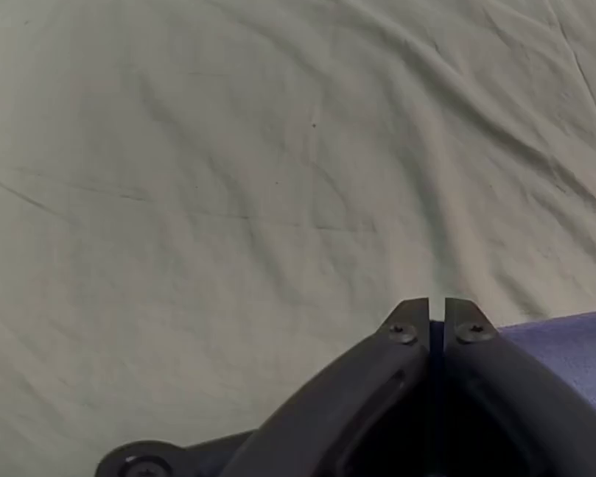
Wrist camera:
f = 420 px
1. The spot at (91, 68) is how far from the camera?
The spot at (91, 68) lies at roughly 35.6 centimeters from the camera.
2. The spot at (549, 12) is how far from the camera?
The spot at (549, 12) lies at roughly 29.8 centimeters from the camera.
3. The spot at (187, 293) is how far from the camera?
The spot at (187, 293) lies at roughly 23.6 centimeters from the camera.
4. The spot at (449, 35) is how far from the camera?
The spot at (449, 35) lies at roughly 29.8 centimeters from the camera.
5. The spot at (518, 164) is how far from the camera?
The spot at (518, 164) lies at roughly 23.2 centimeters from the camera.
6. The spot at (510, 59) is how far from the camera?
The spot at (510, 59) lies at roughly 27.5 centimeters from the camera.
